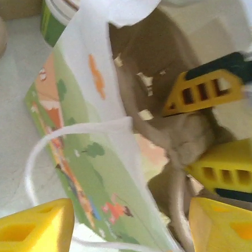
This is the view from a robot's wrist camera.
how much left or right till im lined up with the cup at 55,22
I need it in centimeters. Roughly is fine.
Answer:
9 cm left
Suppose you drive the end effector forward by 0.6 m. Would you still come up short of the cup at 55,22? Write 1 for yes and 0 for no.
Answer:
0
